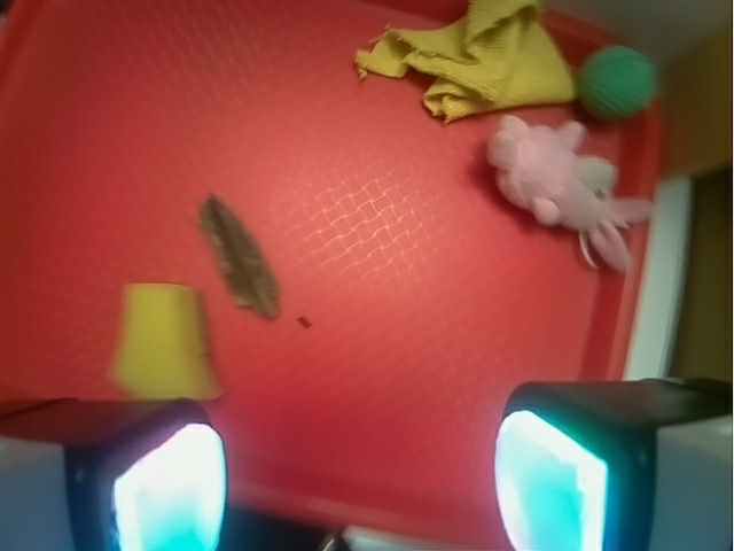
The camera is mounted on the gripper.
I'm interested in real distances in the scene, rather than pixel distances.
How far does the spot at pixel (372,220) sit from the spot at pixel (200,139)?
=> 103 mm
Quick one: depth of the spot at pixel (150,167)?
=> 198 mm
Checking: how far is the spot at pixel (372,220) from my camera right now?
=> 205 mm
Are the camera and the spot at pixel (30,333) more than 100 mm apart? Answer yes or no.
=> Yes
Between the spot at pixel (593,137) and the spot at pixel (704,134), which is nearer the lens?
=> The spot at pixel (704,134)
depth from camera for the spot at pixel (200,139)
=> 200 mm
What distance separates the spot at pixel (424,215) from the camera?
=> 207 mm
